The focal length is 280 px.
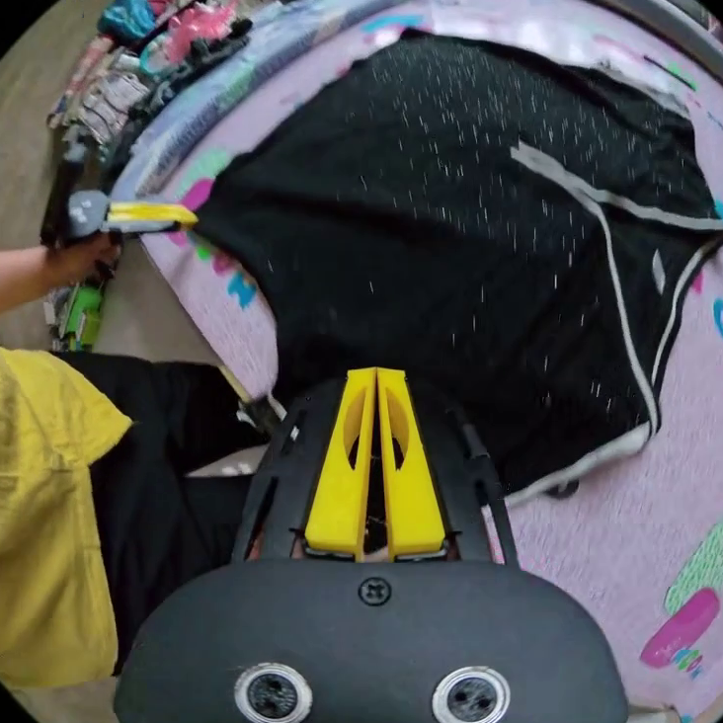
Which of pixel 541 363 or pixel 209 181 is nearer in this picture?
pixel 541 363

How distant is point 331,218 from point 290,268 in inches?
2.34

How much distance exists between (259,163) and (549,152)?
33.2cm

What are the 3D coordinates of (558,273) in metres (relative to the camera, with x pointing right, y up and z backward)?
(0.145, 0.067, -0.169)

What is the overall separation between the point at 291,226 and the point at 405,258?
12.4cm

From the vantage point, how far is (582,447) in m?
0.147

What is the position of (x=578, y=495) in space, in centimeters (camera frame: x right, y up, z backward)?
(15.8, -9.5, -15.0)

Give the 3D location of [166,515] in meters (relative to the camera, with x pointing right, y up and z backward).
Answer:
(-0.202, -0.155, -0.218)

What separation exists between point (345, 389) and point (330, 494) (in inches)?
1.72

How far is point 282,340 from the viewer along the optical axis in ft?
0.768

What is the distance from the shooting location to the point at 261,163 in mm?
295

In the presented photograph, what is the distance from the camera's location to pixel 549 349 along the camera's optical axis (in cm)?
16.6

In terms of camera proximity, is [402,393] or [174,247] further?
[174,247]

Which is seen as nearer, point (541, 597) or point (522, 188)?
point (541, 597)

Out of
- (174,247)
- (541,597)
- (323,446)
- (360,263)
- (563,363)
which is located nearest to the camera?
(541,597)

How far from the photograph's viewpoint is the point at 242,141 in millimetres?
339

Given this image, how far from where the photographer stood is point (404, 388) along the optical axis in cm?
10.4

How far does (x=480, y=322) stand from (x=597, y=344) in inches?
3.47

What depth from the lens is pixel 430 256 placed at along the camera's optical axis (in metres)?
0.205

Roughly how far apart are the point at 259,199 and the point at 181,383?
0.886ft

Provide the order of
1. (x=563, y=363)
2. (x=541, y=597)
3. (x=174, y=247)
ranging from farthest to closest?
(x=174, y=247)
(x=563, y=363)
(x=541, y=597)

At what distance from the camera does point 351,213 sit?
9.15 inches

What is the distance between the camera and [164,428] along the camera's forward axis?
0.289 metres
